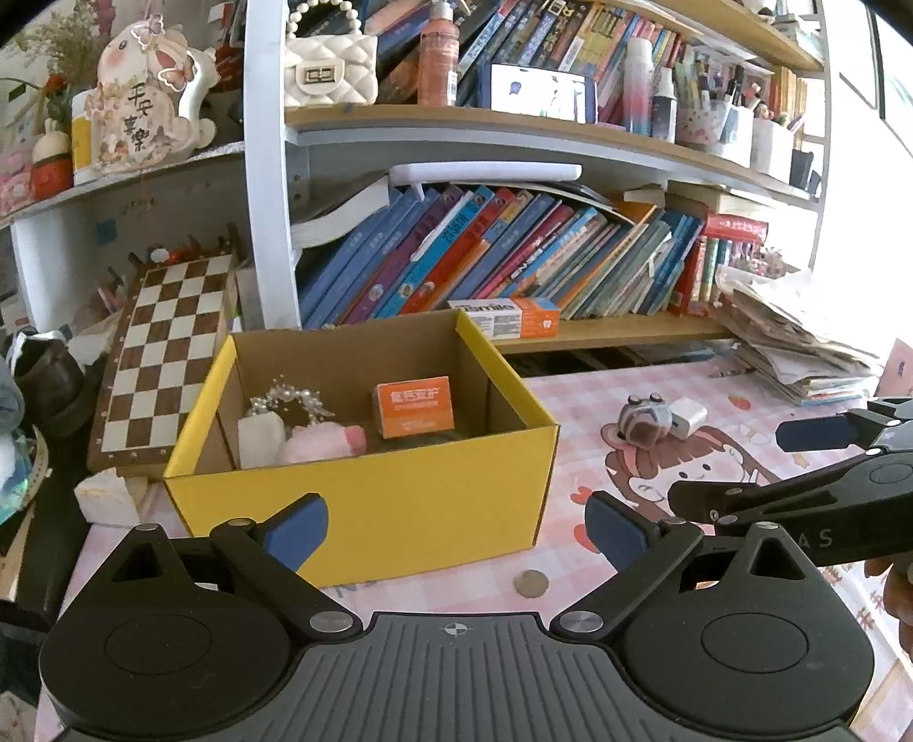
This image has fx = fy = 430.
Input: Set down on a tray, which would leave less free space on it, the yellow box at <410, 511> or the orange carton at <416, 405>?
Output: the yellow box
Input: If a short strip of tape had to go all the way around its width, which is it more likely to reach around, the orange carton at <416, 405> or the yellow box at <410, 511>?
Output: the orange carton
